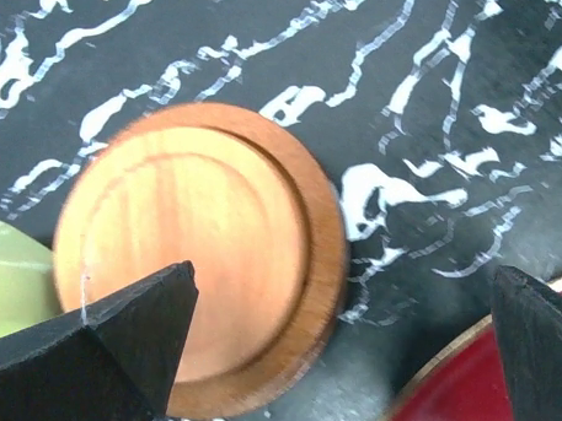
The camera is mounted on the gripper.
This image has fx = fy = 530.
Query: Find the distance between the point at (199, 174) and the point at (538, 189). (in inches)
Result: 4.9
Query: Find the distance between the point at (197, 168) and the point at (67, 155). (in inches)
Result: 3.9
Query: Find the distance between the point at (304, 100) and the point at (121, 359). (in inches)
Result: 5.7
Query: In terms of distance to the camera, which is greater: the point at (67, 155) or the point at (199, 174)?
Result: point at (67, 155)
